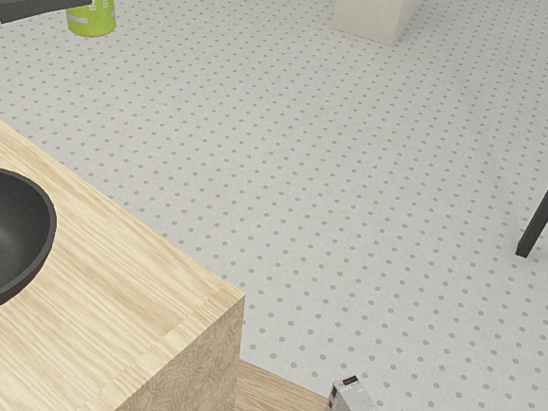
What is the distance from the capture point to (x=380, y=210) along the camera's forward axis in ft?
6.677

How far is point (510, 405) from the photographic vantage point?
1557mm

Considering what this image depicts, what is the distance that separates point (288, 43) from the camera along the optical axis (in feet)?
9.072

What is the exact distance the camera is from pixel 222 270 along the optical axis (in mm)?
1788

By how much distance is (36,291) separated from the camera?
30.0 centimetres

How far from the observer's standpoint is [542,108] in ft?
8.439

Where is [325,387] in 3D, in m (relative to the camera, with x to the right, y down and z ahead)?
(0.128, 0.456, 1.542)

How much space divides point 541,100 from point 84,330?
2661mm

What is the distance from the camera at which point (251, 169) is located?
2126 mm

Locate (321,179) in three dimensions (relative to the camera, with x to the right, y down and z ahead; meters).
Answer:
(0.160, -0.088, 2.121)

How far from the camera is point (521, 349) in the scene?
5.529 ft

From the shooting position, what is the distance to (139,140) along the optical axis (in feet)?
7.152

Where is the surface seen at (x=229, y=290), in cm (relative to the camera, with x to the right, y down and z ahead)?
(-2.2, 4.3, 31.1)
